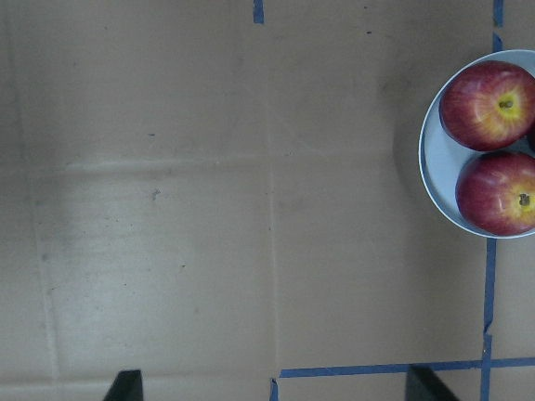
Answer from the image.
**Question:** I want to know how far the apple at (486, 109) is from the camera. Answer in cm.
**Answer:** Approx. 36.7 centimeters

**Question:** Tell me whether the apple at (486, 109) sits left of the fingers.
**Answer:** No

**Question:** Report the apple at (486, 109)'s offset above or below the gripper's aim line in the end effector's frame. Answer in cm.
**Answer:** Up: 13.4 centimeters

